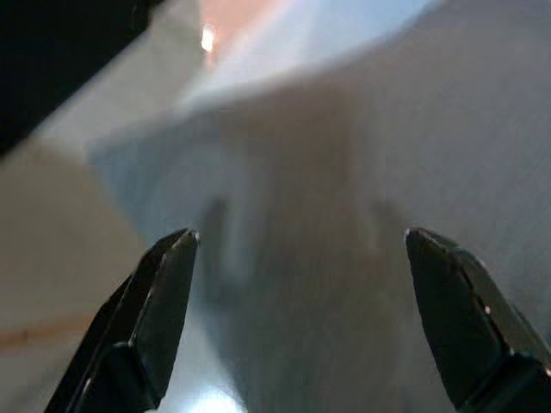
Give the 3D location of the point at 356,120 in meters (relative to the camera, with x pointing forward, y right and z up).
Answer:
(0.176, 0.039, 0.043)

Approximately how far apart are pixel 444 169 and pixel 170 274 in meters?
0.14

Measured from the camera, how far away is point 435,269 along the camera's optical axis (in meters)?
0.09

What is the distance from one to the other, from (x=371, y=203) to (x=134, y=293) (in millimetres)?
111

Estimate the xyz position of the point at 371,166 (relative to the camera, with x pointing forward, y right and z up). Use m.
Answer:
(0.165, 0.044, 0.018)

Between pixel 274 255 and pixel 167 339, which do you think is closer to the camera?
pixel 167 339

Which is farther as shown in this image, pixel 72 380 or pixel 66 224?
pixel 66 224

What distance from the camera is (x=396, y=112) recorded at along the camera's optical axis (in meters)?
0.18

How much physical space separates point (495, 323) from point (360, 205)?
90mm

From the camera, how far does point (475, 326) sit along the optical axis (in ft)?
0.24

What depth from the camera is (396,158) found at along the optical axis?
0.17 metres

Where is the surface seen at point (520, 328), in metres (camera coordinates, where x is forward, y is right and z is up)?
(0.070, 0.049, -0.025)

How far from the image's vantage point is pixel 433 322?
0.303 feet

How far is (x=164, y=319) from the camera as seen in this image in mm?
82

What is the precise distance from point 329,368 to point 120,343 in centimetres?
8.1

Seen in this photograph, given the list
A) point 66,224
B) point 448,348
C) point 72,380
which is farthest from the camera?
point 66,224

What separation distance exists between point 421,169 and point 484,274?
9.0 centimetres

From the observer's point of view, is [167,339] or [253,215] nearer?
[167,339]

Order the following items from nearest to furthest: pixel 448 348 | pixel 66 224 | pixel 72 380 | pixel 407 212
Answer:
pixel 72 380, pixel 448 348, pixel 407 212, pixel 66 224

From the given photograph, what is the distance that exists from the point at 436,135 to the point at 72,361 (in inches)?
7.01

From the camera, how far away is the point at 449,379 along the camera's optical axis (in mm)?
83

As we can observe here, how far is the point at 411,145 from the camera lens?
0.568ft

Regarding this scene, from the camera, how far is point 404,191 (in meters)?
0.16
